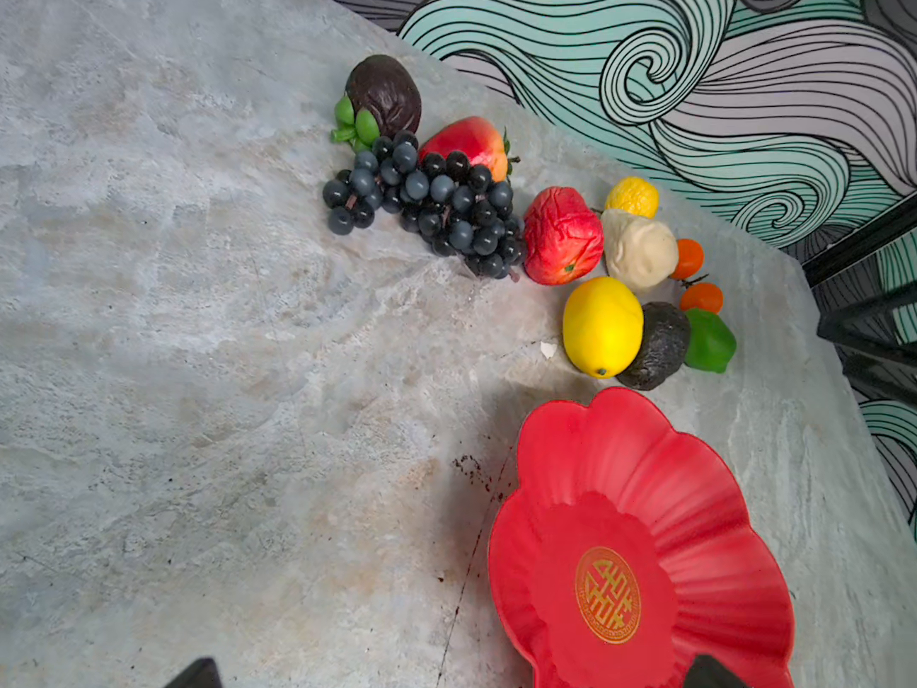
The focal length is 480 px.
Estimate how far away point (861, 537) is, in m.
0.536
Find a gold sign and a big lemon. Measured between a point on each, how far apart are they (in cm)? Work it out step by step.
Gold sign: at (606, 584), depth ~ 33.7 cm
Big lemon: at (601, 316), depth ~ 37.5 cm
Difference in the image plane ~ 18.4 cm
Depth difference = 37.5 - 33.7 = 3.8 cm
Total distance = sqrt(difference in the image plane**2 + depth difference**2) = sqrt(18.4**2 + 3.8**2) = 18.8 cm
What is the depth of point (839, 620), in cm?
45.6
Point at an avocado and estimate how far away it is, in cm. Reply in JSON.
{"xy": [658, 360], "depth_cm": 41.1}
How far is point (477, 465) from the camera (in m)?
0.327
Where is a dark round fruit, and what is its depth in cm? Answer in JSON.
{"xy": [332, 192], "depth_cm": 33.9}
